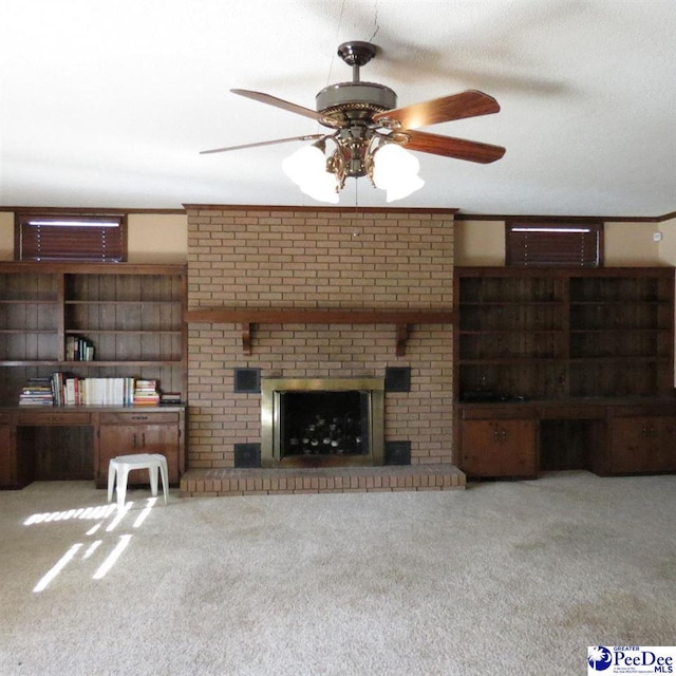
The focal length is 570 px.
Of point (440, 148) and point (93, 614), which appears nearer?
point (440, 148)

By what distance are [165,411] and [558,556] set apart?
321 centimetres

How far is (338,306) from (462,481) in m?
1.86

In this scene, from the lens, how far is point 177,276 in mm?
5254

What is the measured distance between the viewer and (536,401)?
17.0ft

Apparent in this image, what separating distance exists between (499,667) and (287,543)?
1.66m

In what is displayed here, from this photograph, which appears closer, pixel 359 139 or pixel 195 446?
pixel 359 139

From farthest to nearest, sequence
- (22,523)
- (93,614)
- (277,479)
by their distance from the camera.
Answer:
(277,479)
(22,523)
(93,614)

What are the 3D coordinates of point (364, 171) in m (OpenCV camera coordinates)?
(0.10, -0.63, 2.17)

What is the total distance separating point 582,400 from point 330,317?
247 cm

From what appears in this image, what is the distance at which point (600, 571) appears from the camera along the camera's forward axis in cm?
324

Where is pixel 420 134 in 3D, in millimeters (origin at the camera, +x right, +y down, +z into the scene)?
(316, -774, 2172)

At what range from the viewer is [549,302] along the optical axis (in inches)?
211

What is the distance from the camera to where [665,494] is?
4703mm

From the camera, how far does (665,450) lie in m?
5.25

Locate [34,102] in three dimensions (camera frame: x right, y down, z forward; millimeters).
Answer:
(-1465, -1134, 2754)

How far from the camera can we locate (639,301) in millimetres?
5500

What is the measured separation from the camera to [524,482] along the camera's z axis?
16.7 ft

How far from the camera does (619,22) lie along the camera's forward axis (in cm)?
199

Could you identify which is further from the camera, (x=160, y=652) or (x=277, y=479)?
(x=277, y=479)

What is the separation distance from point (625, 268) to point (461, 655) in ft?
13.7

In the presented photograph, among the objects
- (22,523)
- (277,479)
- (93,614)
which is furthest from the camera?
(277,479)

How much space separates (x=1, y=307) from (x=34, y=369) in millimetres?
622
